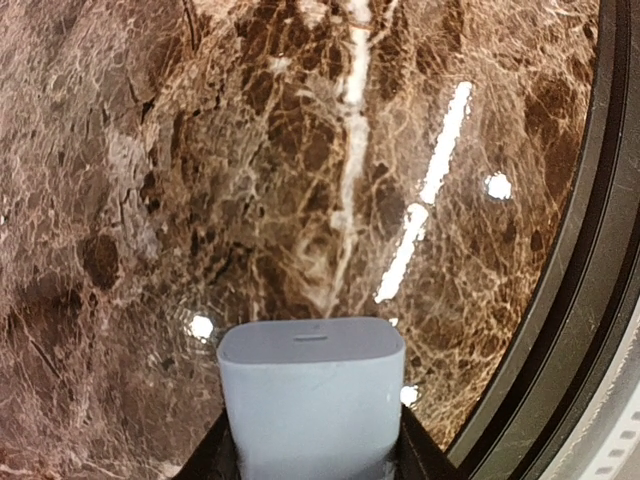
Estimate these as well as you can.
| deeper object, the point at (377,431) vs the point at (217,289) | the point at (217,289) |
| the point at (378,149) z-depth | 8.8 cm |
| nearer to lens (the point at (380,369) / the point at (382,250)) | the point at (380,369) |
